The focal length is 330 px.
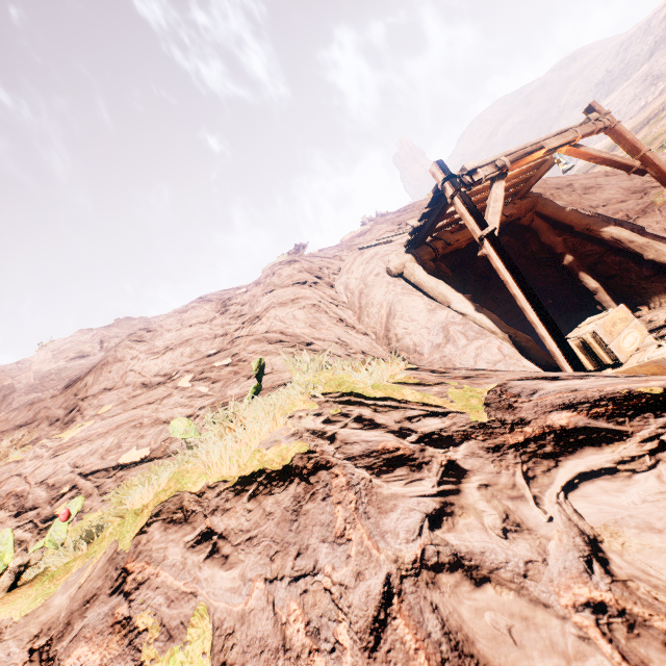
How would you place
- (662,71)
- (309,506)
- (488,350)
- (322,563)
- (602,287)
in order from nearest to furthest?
(322,563)
(309,506)
(488,350)
(602,287)
(662,71)

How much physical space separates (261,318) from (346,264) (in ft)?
9.32

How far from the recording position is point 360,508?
3.60ft

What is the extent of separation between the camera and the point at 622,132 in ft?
23.7

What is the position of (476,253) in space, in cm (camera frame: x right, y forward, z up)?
(468, 1088, 260)

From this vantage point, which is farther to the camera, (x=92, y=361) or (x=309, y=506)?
(x=92, y=361)

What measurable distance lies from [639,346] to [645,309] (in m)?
4.45

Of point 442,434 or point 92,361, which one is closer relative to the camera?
point 442,434

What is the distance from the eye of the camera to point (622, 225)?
8.30m

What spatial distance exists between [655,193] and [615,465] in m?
12.4

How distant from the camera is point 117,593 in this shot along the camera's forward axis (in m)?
1.16

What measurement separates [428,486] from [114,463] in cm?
486

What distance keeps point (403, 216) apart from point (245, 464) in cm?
1238

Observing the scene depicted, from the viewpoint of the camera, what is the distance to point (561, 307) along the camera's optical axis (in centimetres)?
1061

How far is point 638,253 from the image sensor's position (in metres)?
7.82

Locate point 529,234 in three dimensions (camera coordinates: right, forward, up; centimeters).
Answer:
(594, 1009, 298)

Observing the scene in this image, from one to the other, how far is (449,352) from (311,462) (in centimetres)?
521

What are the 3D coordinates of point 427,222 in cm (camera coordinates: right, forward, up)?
(205, 725, 241)

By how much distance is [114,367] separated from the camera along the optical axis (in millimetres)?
9016

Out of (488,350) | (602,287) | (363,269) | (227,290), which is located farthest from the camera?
(227,290)

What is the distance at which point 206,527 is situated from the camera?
1.29 metres

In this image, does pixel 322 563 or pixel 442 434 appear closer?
pixel 322 563

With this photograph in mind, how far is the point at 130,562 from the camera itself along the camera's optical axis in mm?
1253
